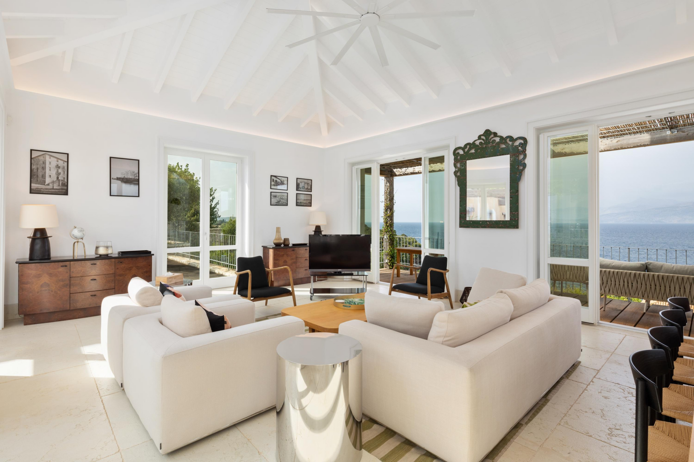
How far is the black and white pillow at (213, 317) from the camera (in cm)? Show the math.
Edge pixels: (196, 299), (216, 331)
Physical size ≈ 24.0 cm
Size in pixels = √((216 - 196)² + (331 - 299)²) = 38 px
Focal length ≈ 340 px
Distance from the camera = focal length × physical size / size in pixels = 340 × 24.0 / 38 = 214.7 cm
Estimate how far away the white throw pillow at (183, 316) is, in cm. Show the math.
Edge pixels: (160, 310), (210, 327)
Physical size ≈ 32.0 cm
Size in pixels = √((210 - 160)² + (327 - 310)²) = 53 px
Distance from the camera = focal length × physical size / size in pixels = 340 × 32.0 / 53 = 205.3 cm
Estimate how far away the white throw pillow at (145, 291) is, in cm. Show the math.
Edge pixels: (128, 283), (160, 304)
Physical size ≈ 30.2 cm
Size in pixels = √((160 - 128)² + (304 - 283)²) = 38 px
Distance from the camera = focal length × physical size / size in pixels = 340 × 30.2 / 38 = 270.2 cm
